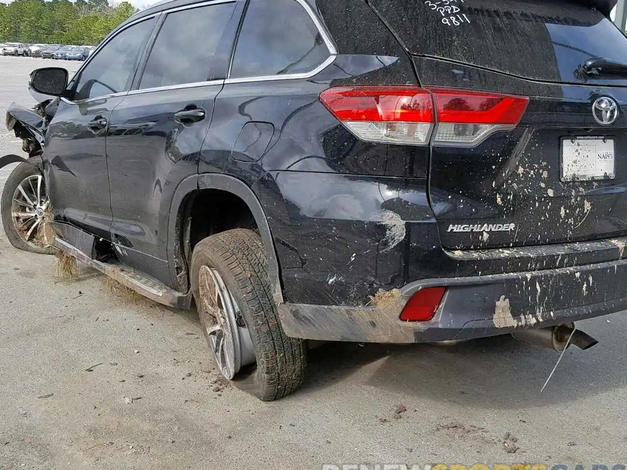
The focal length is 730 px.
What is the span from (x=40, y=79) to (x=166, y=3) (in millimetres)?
1203

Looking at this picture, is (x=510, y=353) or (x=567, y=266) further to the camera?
(x=510, y=353)

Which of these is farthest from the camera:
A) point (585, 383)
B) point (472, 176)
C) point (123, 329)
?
point (123, 329)

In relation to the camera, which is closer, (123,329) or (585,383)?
(585,383)

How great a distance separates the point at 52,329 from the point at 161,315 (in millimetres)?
647

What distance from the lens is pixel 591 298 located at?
3006 millimetres

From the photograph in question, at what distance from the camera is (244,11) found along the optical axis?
3.55 m

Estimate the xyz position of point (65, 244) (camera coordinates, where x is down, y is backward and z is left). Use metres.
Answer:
(0.06, -5.11, 1.71)

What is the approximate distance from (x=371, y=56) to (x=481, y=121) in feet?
1.62

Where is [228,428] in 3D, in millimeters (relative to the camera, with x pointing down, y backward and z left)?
(841, -3223, 371)

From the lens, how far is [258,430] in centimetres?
322

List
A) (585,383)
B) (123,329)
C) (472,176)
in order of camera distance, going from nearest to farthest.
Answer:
(472,176) < (585,383) < (123,329)

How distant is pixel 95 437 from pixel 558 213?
7.05 feet

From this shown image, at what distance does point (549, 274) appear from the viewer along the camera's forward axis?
2885 mm

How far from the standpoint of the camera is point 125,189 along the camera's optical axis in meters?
4.20

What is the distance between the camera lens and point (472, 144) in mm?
2717

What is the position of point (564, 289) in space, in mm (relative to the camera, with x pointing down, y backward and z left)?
(218, -2926, -1010)

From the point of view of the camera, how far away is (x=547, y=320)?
290 cm

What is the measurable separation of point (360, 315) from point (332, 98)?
33.2 inches

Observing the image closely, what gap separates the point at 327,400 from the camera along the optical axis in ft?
11.4

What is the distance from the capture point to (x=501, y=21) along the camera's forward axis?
2969 mm

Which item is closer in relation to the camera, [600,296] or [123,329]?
[600,296]

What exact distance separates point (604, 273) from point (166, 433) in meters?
1.97
